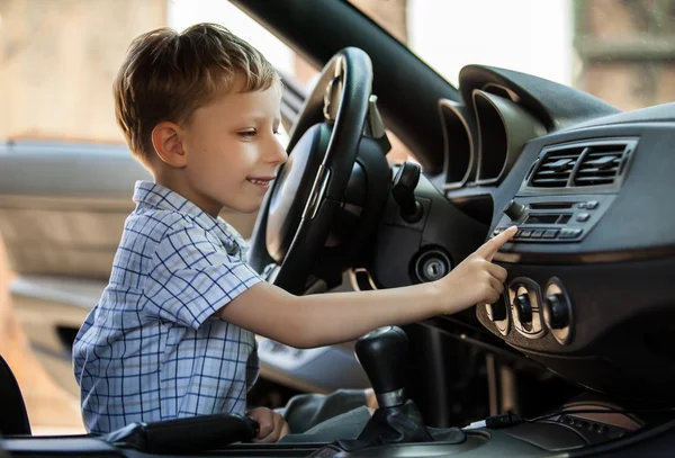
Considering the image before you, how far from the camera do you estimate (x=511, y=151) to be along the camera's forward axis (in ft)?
4.01

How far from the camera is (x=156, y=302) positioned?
3.56 feet

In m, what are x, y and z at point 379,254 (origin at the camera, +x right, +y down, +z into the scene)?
(0.06, 0.04, 1.42)

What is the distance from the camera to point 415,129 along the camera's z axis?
1646 millimetres

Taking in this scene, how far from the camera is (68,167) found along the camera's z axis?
2.70 metres

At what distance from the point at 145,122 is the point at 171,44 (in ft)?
0.32

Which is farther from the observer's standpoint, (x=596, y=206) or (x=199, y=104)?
(x=199, y=104)

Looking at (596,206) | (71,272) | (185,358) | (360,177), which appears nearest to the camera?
(596,206)

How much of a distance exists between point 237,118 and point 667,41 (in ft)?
5.50

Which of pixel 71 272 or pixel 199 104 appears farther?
pixel 71 272

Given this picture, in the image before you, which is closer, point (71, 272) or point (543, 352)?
point (543, 352)

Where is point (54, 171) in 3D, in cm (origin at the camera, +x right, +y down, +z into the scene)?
(-78, -16, 270)

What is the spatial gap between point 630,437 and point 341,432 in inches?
13.2

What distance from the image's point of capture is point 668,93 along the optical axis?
2082 millimetres

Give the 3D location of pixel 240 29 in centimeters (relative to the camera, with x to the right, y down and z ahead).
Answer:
(-15, -30, 148)

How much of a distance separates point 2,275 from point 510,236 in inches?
95.6

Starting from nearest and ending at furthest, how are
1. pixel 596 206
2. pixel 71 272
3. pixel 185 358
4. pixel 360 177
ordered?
pixel 596 206
pixel 185 358
pixel 360 177
pixel 71 272

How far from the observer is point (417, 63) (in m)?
1.63

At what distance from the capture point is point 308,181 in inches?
53.4

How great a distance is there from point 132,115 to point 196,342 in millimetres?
301

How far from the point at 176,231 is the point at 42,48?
248 centimetres

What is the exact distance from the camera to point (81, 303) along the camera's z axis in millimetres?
2709

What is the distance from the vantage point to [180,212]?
3.77 ft
